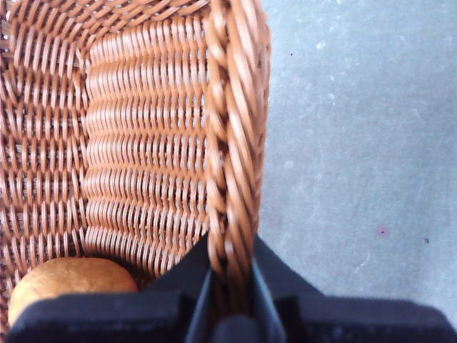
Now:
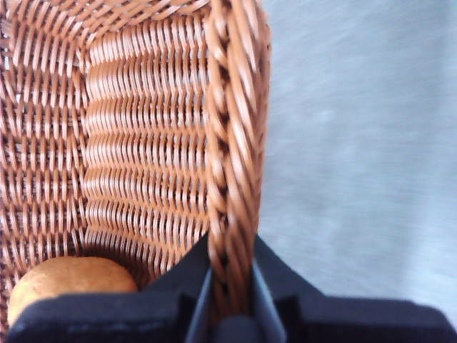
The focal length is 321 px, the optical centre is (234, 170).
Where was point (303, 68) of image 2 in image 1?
[277, 134]
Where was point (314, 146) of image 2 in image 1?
[281, 184]
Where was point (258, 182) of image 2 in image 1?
moved
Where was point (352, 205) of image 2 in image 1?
[303, 223]
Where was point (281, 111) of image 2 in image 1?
hidden
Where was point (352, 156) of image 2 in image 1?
[305, 191]
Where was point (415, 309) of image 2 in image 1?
on the gripper
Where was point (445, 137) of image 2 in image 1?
[361, 181]
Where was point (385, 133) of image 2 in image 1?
[326, 177]
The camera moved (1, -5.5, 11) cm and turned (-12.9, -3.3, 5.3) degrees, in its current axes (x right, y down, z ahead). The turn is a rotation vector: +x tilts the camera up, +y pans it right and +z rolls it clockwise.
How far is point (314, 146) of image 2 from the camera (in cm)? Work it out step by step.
In image 1: (281, 184)
Lens distortion: small
Corrected for the turn = (281, 184) rotated by (12.9, 3.3, -5.3) degrees = (299, 105)
Disparity in y = 105 - 146 = -41 px
Pixels from centre = 105 - 170 = -65 px
Depth = (focal length * move down - pixels from centre * move ahead) / disparity = (321 * (-5.5) - (-65) * 11) / (-41) = (-1765.5 - (-715)) / (-41) = -1050.5 / (-41) = 25.6 cm
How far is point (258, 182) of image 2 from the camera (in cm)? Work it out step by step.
In image 1: it moved, so can't triangulate
Depth by eye ≈ 9.9 cm
